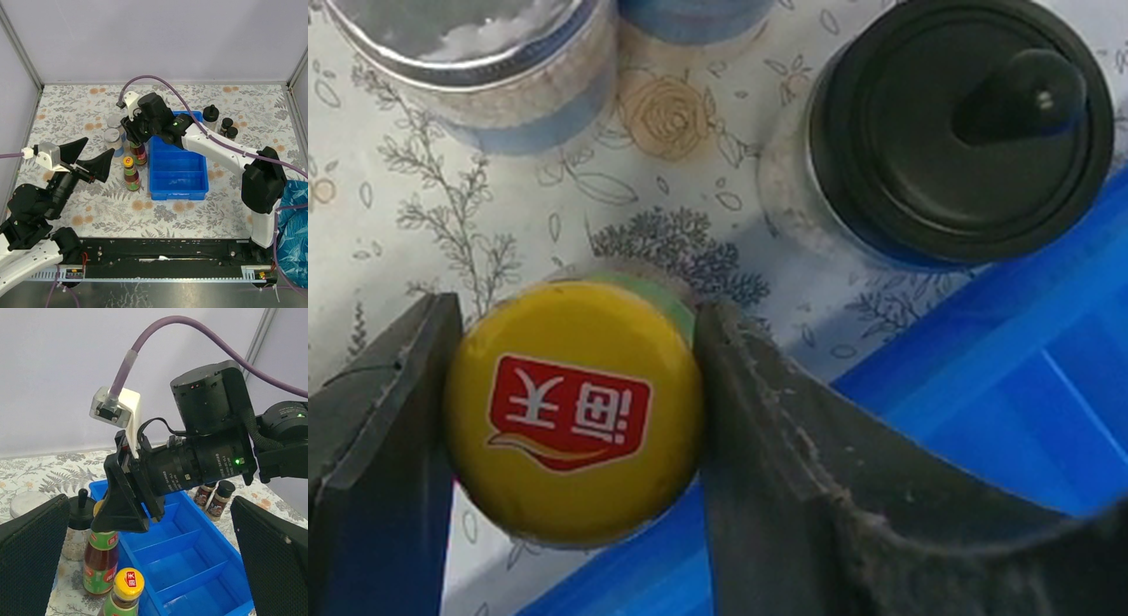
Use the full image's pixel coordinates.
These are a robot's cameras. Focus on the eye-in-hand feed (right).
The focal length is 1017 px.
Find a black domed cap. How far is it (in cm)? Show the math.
Pixel: (963, 122)
Opposite edges: (810, 127), (1112, 127)
Apparent size = 1112 - 810 = 302 px
Actual size ≈ 6.4 cm
Distance = focal length * actual size / apparent size = 1017 * 6.4 / 302 = 21.6 cm
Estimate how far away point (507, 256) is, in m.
0.329
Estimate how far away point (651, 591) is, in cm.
23.6
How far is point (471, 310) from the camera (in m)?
0.328
